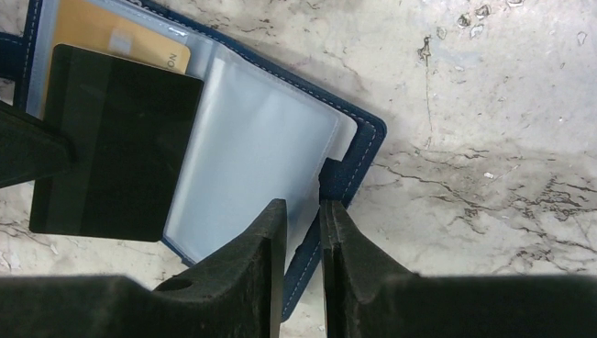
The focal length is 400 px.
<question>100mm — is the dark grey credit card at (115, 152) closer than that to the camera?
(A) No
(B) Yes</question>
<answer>(A) No</answer>
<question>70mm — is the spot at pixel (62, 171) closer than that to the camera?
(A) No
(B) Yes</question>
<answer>(A) No</answer>
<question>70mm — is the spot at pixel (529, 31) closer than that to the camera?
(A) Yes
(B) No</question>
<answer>(B) No</answer>
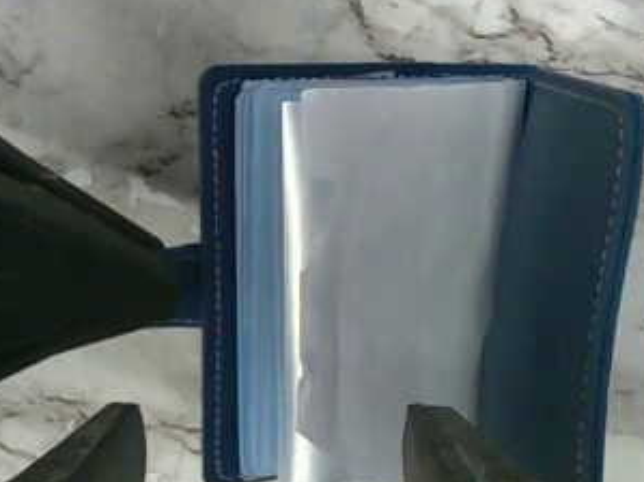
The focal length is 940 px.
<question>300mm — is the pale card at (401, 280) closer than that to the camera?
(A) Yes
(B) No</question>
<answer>(A) Yes</answer>
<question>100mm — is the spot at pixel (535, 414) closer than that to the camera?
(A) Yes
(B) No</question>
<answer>(B) No</answer>
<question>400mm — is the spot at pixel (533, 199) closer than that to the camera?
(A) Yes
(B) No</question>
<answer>(A) Yes</answer>
